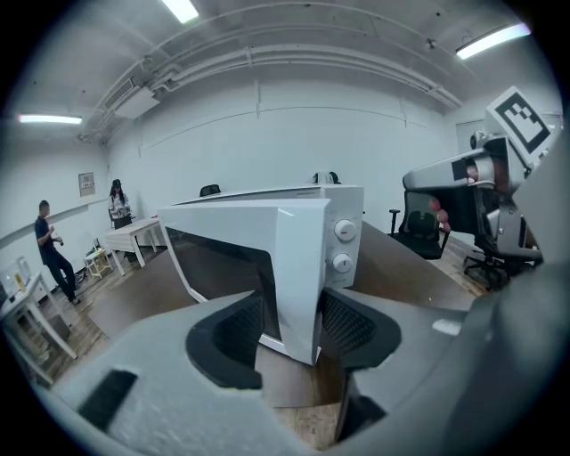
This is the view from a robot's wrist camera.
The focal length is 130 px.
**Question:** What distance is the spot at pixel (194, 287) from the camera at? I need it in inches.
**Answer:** 8.1

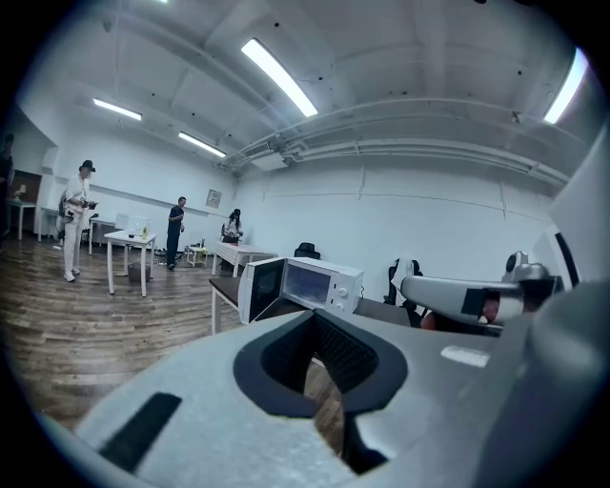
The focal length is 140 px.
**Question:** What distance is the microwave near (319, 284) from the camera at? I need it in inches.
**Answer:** 36.6

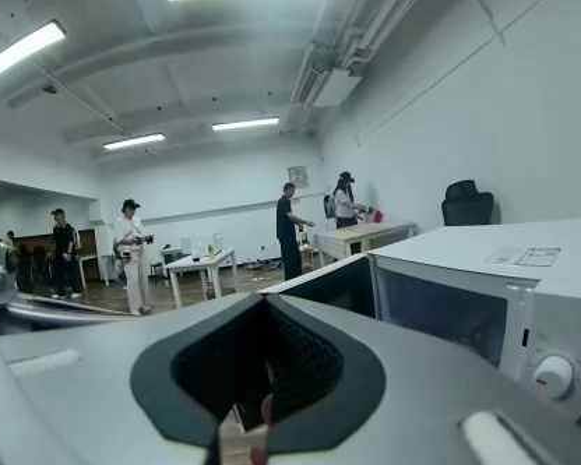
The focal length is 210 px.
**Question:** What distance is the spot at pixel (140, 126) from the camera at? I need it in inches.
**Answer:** 124.3

